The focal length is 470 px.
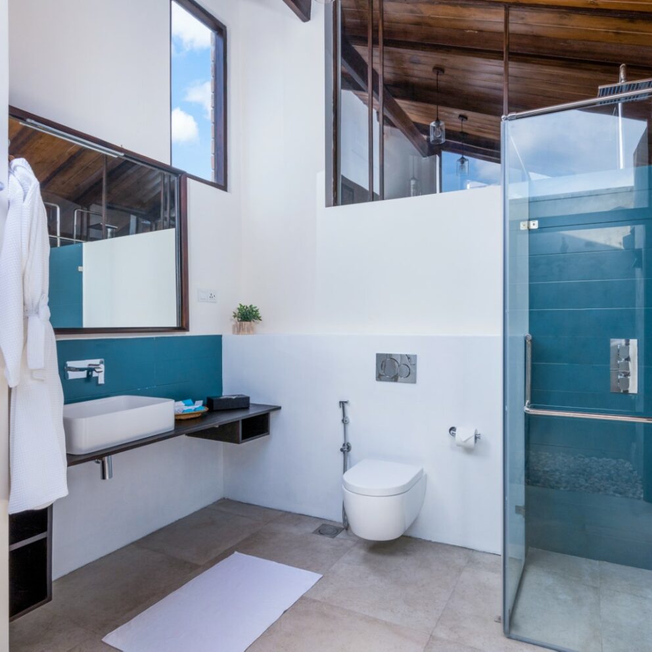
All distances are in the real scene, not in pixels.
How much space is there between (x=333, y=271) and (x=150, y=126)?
144 cm

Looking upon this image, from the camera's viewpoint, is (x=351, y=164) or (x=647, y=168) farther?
(x=351, y=164)

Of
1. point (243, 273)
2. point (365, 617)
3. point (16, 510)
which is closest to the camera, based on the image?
point (16, 510)

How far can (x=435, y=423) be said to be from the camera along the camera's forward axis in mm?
2693

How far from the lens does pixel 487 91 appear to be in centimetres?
297

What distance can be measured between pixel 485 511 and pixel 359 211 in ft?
6.39

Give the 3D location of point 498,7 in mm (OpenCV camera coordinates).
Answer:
(1008, -1861, 2742)

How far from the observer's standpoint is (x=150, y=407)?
92.3 inches

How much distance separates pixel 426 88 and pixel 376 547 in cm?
303

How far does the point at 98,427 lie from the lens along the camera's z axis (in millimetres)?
2070

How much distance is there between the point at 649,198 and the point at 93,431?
2.83 metres

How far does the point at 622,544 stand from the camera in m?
2.37

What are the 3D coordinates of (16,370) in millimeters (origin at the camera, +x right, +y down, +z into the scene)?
(-1087, 156, 1648)

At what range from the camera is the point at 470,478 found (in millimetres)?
2611

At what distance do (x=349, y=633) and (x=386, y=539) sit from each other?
0.48 m

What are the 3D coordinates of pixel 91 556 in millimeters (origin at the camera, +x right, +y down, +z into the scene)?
(-1246, 1225, 2494)

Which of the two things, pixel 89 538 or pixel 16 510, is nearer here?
pixel 16 510

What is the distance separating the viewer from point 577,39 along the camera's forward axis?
2.62 meters

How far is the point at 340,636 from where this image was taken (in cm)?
189

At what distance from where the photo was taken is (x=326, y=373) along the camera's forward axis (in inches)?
119

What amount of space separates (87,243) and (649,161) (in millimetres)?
2865

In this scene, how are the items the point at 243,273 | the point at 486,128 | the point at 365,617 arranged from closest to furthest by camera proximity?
the point at 365,617
the point at 486,128
the point at 243,273
